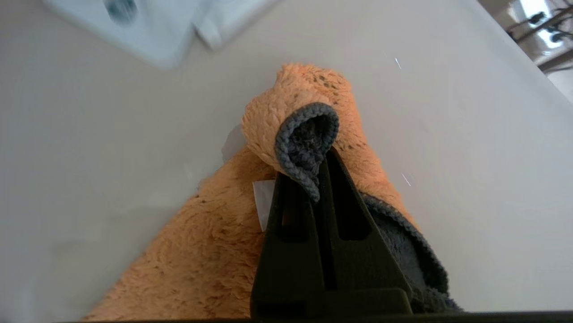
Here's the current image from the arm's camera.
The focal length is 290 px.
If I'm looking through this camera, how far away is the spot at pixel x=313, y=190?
About 0.097 metres.
